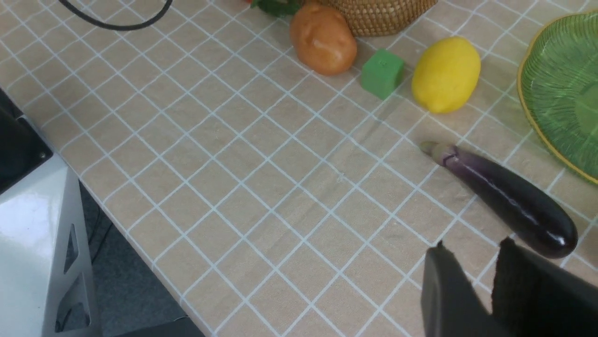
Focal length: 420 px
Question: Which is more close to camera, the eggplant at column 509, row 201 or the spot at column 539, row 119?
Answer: eggplant at column 509, row 201

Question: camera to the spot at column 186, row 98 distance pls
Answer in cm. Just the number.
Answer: 51.8

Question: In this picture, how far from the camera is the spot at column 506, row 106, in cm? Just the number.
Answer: 47.7

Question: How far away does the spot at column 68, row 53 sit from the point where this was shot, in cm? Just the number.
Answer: 57.0

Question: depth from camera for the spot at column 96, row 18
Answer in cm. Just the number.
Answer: 59.8

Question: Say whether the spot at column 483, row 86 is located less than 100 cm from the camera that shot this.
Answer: yep

